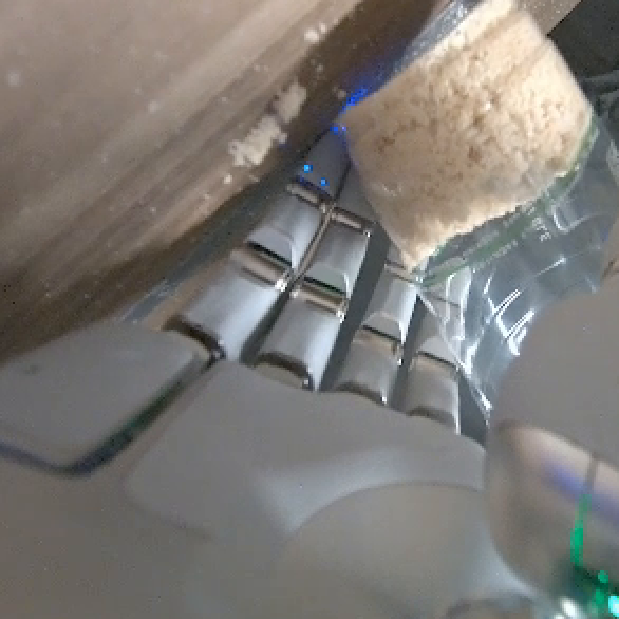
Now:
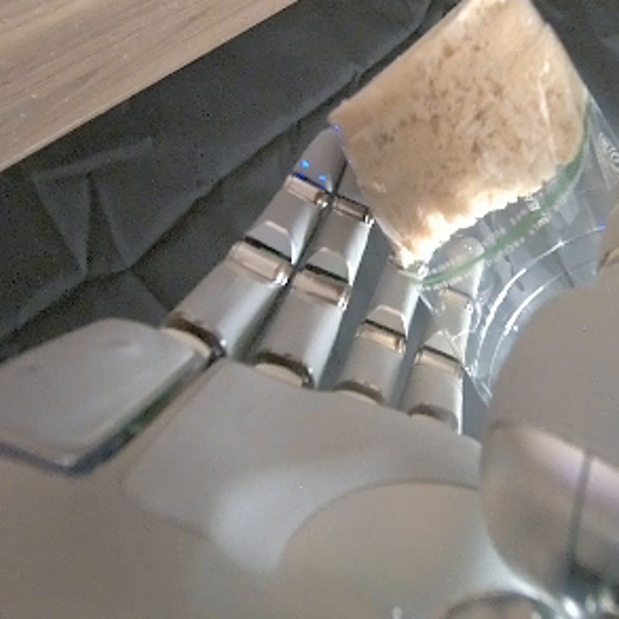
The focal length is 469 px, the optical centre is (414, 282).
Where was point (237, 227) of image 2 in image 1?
hidden
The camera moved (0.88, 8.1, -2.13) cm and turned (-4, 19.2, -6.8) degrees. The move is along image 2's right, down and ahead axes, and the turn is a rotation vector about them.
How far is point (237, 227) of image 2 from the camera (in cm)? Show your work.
In image 1: hidden, so can't triangulate
Depth by eye ≈ 45.3 cm
